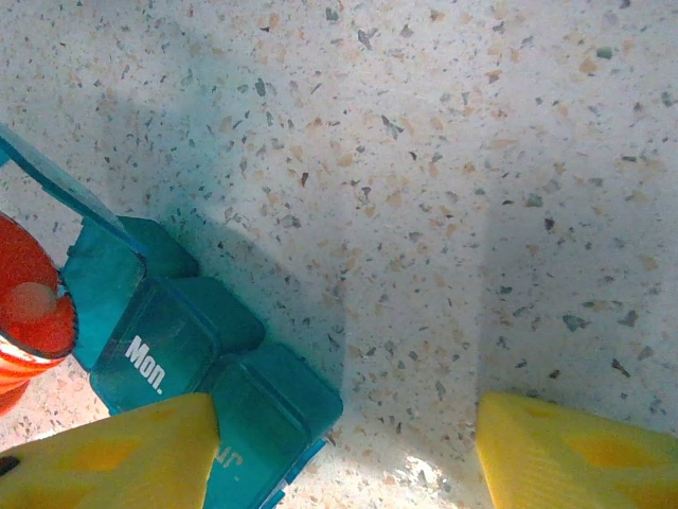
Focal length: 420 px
1. Which one, up or down in the camera frame, makes the tool point straight at the lid at [54, 179]?
up
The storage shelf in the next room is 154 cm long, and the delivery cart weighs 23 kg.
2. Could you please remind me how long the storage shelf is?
154 cm
3. How much lateral travel brings the tool tip in line with the pill box at [200, 361], in centimetres? Digits only. Positive means right.
-3.4
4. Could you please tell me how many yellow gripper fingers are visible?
There are two yellow gripper fingers visible.
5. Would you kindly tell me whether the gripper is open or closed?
It is open.
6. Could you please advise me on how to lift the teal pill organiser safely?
Close any raised lid first.
